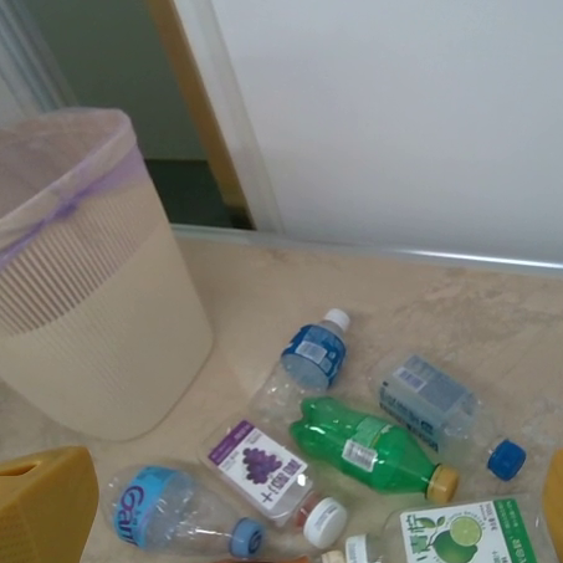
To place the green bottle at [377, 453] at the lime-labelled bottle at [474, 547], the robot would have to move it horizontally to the right in the image.
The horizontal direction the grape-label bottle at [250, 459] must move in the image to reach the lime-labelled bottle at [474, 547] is right.
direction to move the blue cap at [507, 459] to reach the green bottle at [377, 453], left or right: left
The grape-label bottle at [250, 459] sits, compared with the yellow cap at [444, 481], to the left in the photo.
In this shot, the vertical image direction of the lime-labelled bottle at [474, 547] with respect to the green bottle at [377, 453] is down.
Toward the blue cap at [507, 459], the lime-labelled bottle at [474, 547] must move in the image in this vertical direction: up.
